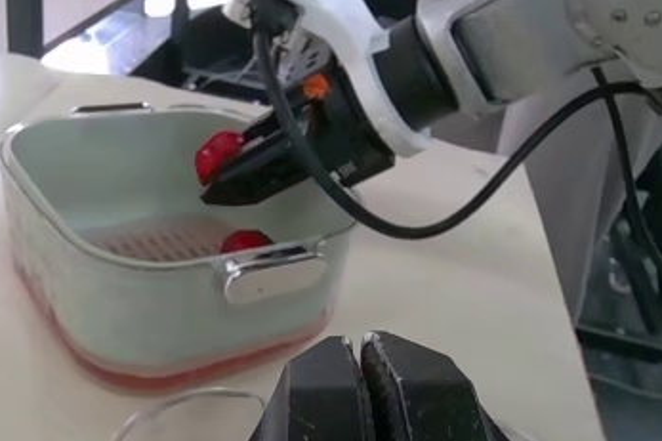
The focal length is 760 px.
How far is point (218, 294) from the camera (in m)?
0.313
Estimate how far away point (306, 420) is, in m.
0.070
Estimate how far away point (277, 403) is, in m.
0.076
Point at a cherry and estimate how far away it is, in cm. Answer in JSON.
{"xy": [222, 146], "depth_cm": 36.9}
